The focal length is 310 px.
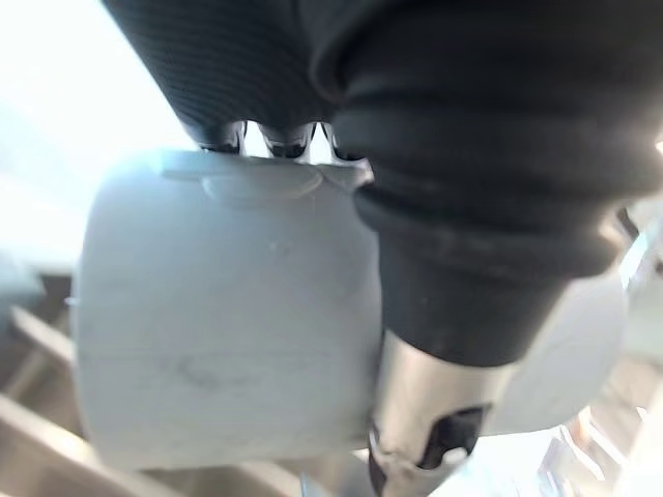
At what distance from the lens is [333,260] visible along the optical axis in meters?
0.083

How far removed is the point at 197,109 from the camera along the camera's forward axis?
0.248 feet

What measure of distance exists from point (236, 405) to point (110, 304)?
39mm

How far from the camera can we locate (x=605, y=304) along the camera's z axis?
3.71 inches

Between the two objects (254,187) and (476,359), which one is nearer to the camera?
(476,359)

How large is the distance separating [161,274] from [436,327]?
0.215 feet

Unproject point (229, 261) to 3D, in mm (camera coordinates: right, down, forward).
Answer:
(-28, 1, 80)

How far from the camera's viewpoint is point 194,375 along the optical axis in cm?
7.7

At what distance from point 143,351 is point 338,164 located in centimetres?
7.6

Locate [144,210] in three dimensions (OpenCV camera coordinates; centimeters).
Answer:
(-5.0, -1.2, 8.1)

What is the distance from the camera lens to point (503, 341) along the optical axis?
0.061m

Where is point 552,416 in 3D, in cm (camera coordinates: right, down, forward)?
(7.1, 5.3, 10.5)

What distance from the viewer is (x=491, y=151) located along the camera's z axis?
0.045 meters

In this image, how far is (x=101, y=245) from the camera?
7.6cm

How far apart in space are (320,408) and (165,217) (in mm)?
65

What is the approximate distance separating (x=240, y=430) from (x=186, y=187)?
6.7cm

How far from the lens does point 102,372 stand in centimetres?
7.4

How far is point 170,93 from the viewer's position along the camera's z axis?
0.072 m

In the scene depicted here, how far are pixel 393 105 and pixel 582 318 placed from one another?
3.46 inches

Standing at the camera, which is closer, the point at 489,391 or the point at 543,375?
the point at 489,391
